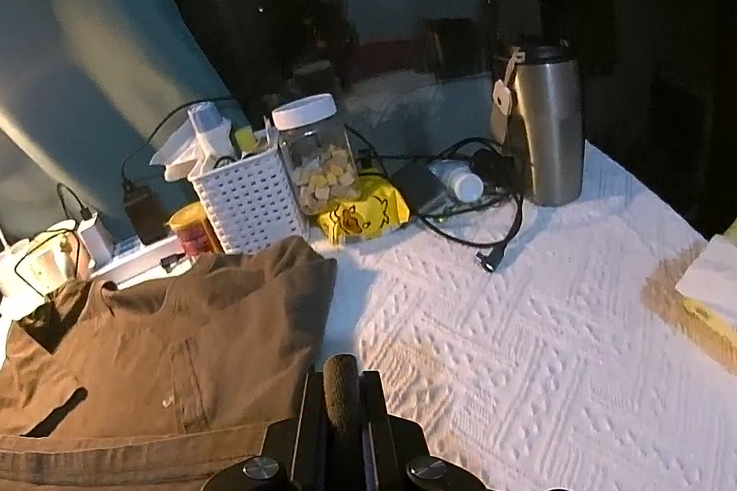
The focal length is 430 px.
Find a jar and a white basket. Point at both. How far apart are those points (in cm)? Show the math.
Jar: at (312, 130), depth ≈ 41.0 cm
White basket: at (250, 203), depth ≈ 44.0 cm
Difference across the image ≈ 9.5 cm
Depth difference = 44.0 - 41.0 = 3.0 cm
Straight-line distance = √(difference across the image² + depth difference²) = √(9.5² + 3.0²) = 10.0 cm
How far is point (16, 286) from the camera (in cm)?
55.4
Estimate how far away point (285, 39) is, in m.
0.487
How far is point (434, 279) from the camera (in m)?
0.368
